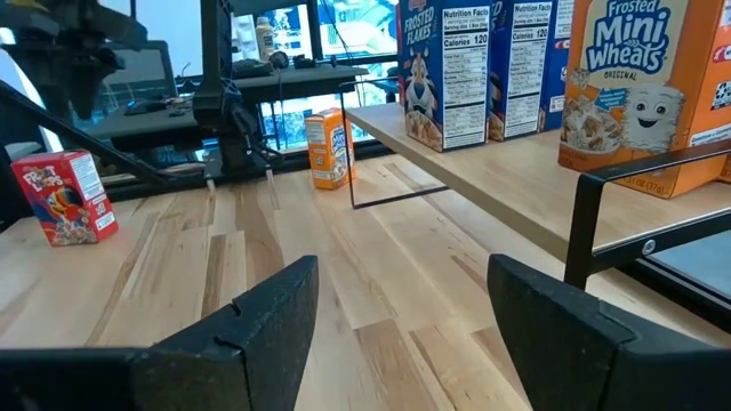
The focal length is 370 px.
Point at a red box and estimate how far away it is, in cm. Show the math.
Pixel: (57, 176)
Opposite edges: (48, 153), (84, 243)
Size in pixels = √((84 - 48)² + (243 - 153)²) = 97 px
Physical size ≈ 12.7 cm
Distance from the camera = focal length × physical size / size in pixels = 370 × 12.7 / 97 = 48.4 cm
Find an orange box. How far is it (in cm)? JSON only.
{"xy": [648, 85], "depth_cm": 18.2}
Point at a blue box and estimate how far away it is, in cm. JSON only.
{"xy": [446, 24], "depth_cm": 25.1}
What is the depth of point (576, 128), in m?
0.229
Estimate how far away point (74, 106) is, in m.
0.457
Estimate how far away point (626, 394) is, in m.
0.055
